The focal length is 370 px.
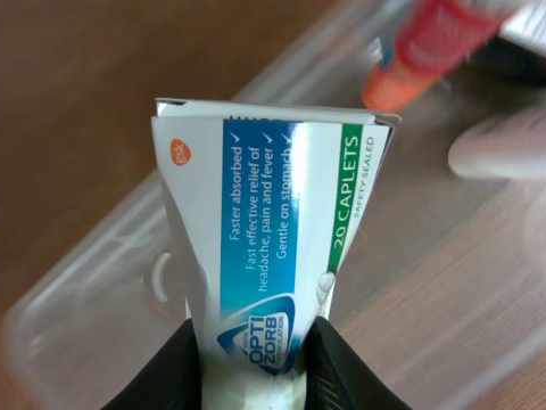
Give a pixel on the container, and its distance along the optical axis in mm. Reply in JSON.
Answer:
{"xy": [89, 297], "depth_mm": 237}

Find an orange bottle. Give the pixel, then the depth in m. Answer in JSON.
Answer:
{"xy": [429, 41], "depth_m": 0.143}

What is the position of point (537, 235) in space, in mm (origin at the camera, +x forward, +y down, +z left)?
(230, 18, -161)

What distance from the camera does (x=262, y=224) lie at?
69 mm

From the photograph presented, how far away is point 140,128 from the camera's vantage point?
23.2 cm

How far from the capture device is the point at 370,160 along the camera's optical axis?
7.0 cm

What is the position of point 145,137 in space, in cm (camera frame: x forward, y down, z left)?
(23.2, -4.3, 8.2)

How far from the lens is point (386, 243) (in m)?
0.231

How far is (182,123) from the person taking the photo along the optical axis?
0.066 m

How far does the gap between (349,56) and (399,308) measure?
15.9 cm

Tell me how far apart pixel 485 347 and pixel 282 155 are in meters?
0.232

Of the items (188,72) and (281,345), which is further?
(188,72)

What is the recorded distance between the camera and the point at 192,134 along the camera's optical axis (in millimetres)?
66

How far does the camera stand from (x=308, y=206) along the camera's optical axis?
70mm

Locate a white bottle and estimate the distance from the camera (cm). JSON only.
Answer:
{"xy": [537, 144], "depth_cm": 15.4}

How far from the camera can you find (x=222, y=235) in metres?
0.070

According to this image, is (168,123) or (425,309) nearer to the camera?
(168,123)

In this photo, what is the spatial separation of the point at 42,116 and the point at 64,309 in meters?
0.127

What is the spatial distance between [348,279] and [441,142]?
0.101m

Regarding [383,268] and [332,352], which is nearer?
[332,352]
